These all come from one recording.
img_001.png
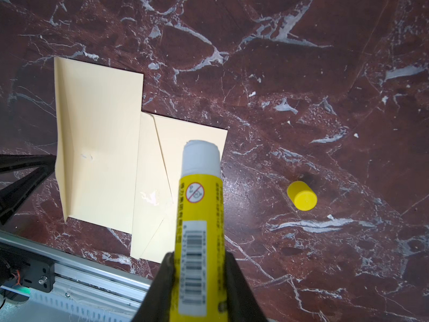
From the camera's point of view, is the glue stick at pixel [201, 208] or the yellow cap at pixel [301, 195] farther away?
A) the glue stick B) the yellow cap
B

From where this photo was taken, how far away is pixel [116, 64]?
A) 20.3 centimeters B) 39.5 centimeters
A

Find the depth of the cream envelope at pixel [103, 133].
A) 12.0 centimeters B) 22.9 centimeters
B

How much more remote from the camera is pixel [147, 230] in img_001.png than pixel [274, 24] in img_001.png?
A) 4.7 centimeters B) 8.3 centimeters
B

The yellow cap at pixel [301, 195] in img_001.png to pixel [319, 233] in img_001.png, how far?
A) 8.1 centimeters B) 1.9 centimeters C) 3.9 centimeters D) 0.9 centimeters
A

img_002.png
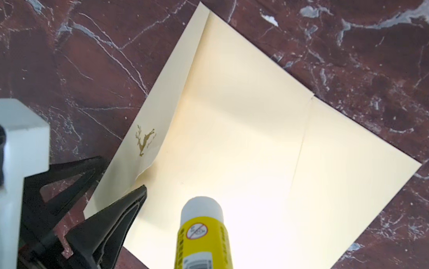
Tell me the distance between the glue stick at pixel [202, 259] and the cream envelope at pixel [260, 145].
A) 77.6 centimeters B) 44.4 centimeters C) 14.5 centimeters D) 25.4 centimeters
C

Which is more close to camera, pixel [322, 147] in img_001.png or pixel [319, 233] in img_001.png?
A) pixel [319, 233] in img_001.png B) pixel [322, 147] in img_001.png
B

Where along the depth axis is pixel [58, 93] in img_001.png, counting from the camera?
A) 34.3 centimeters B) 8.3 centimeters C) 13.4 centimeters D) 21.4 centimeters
D

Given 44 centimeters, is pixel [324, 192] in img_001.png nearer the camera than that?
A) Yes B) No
A

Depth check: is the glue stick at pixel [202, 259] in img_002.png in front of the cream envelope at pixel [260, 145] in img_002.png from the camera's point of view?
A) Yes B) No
A

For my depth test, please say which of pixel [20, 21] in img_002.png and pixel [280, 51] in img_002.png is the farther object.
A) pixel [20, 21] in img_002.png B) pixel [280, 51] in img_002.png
A

